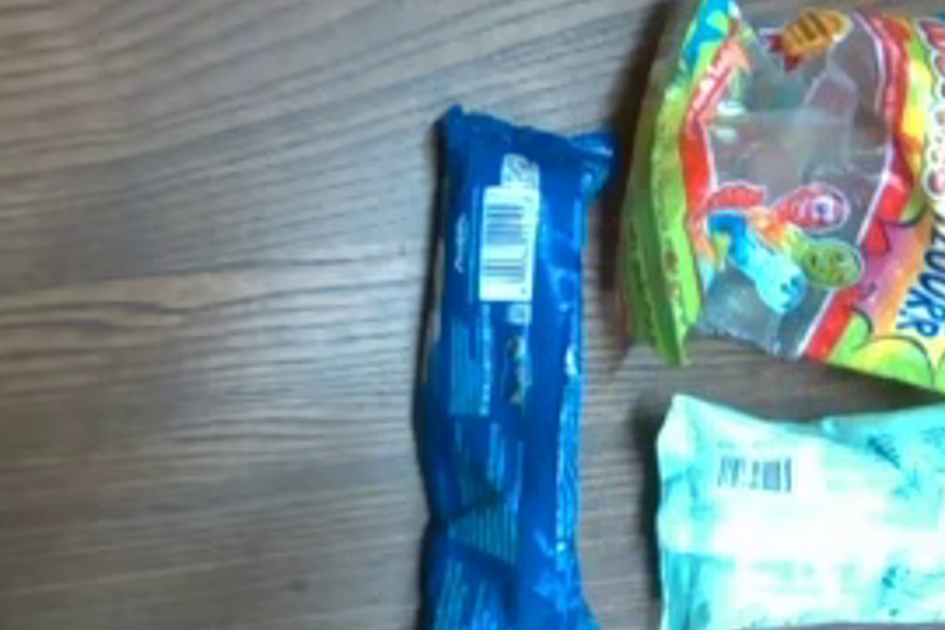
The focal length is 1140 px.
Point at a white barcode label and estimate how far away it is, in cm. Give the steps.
Position in the image: (512, 201)
Endpoints: (504, 298), (510, 187)
Span in the image = sqrt((510 - 504)^2 + (298 - 187)^2) = 111 px
True span: about 3.6 cm
Depth = focal length * true span / span in the image = 1140 * 3.6 / 111 = 37.0 cm
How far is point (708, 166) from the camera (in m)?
0.359
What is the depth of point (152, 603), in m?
0.378
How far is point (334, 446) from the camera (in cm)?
38.4
